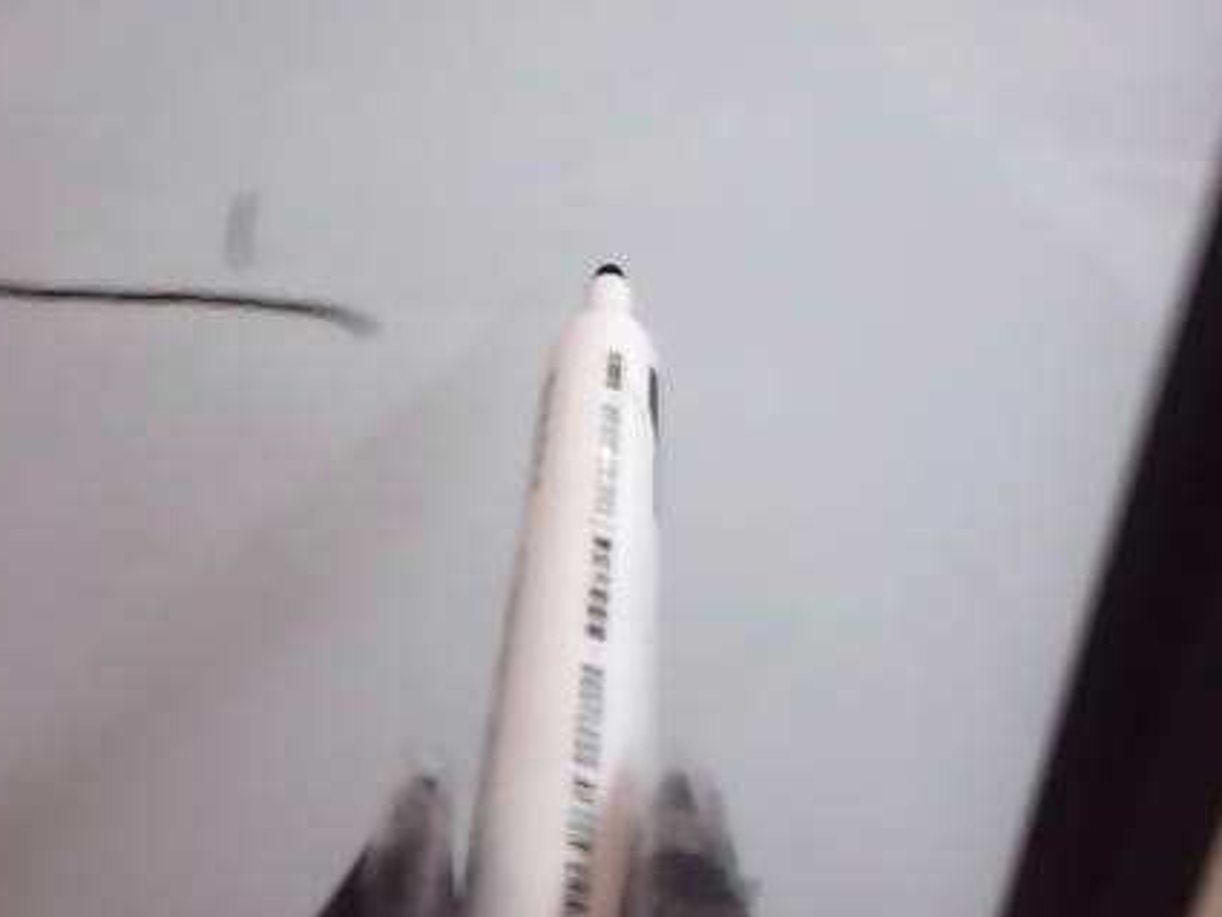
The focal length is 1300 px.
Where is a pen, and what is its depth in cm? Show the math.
Location: (587, 584)
Opposite edges: (508, 622), (655, 646)
Size in the image = √((655 - 508)² + (646 - 622)²) = 149 px
Real size ≈ 1.3 cm
Distance = focal length · real size / size in the image = 1300 · 1.3 / 149 = 11.3 cm
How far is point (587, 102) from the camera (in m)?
0.266
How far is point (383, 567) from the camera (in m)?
0.300
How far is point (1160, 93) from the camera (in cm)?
25.4
